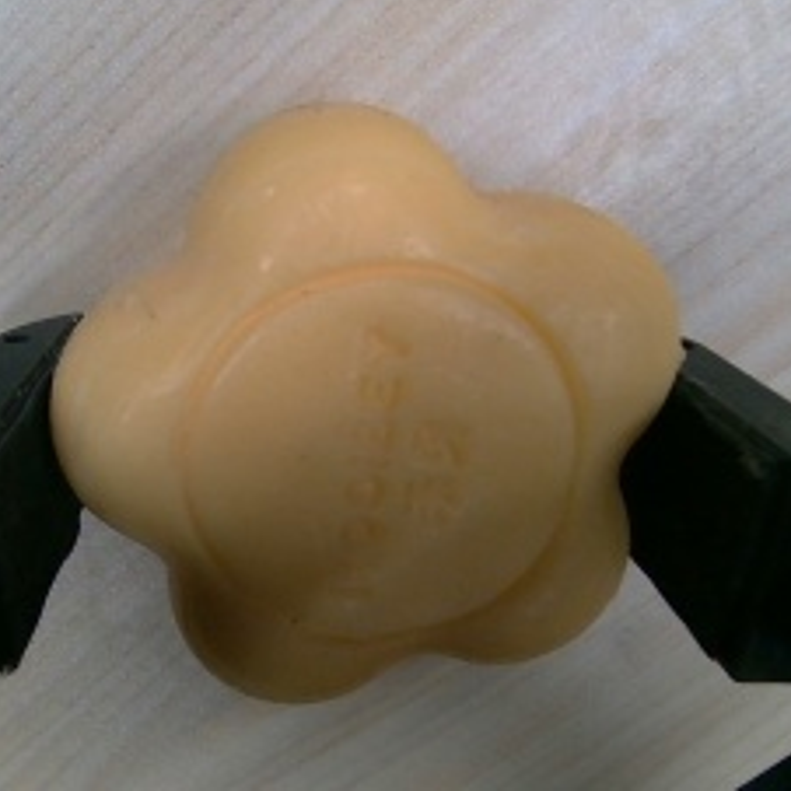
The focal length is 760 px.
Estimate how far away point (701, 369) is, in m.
0.08
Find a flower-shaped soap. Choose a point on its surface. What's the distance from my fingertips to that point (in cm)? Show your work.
Where the fingertips would meet: at (355, 384), depth ≈ 11.2 cm
Flower-shaped soap: at (362, 393), depth ≈ 7.0 cm
Forward = object depth - fingertip depth = 7.0 - 11.2 = -4.2 cm
Right of the fingertips ≈ -0.3 cm
Down from the fingertips ≈ 0.0 cm
Straight-line distance = √(forward² + right² + down²) = √((-4.2)² + (-0.3)² + 0.0²) = 4.2 cm
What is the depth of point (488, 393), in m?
0.07
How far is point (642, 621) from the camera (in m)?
0.12
